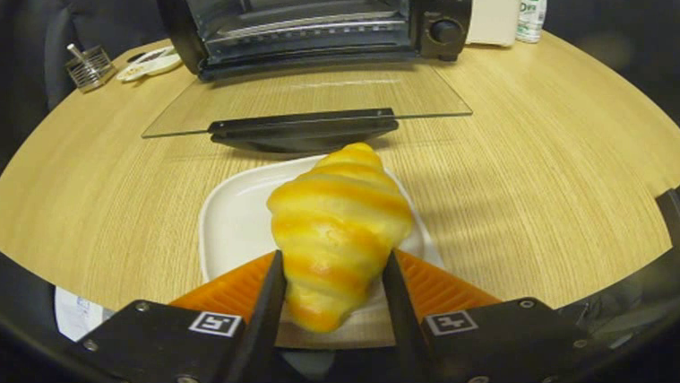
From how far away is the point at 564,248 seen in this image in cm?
17.1

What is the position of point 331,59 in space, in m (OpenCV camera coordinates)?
(-0.011, -0.193, 0.341)

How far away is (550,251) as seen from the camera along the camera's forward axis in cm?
17.2

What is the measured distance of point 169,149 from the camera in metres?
0.276

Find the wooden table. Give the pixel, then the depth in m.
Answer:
[562,181], 0.207 m

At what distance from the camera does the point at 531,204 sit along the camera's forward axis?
0.198m

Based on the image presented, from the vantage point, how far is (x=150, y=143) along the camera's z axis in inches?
11.35

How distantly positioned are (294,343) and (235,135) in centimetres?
18.4

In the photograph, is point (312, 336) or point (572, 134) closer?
point (312, 336)

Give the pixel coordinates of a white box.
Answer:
(494, 9)

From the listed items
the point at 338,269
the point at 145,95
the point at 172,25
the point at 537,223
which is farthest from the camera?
the point at 145,95

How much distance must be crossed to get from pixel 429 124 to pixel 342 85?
0.123 metres

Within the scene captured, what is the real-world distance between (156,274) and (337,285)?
0.501 ft

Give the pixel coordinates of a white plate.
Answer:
(231, 217)

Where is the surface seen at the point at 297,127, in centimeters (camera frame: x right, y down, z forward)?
(-3.4, -5.7, 22.6)

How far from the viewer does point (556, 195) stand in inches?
7.83

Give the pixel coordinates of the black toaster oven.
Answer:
(316,12)

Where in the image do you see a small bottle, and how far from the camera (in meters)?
(531, 7), 0.350 meters

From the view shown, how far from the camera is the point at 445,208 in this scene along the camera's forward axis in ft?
0.677

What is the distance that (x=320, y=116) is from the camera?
225mm

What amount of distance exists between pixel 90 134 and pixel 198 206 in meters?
0.309

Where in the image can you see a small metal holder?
(89, 67)
